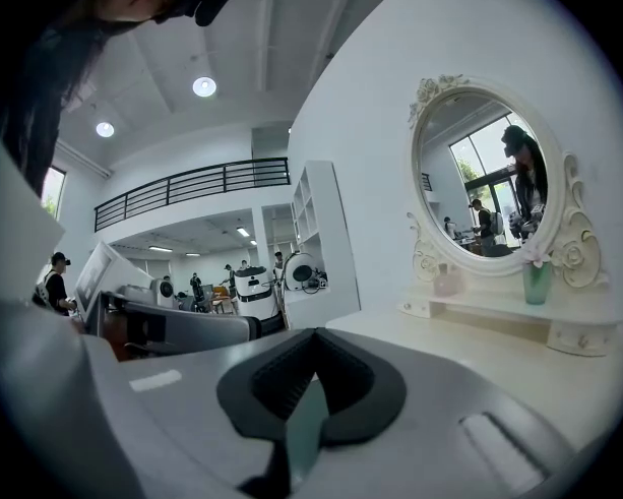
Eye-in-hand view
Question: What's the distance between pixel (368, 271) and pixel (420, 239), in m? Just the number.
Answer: 0.54

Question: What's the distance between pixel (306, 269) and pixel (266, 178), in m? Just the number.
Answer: 3.05

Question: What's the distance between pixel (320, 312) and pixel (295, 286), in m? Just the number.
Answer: 0.37

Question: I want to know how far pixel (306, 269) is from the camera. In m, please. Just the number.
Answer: 1.37

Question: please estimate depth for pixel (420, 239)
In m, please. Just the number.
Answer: 0.55

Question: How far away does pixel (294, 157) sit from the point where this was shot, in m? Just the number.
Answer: 2.82

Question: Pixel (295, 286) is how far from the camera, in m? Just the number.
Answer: 1.41

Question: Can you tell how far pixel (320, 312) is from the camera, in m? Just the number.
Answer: 1.16

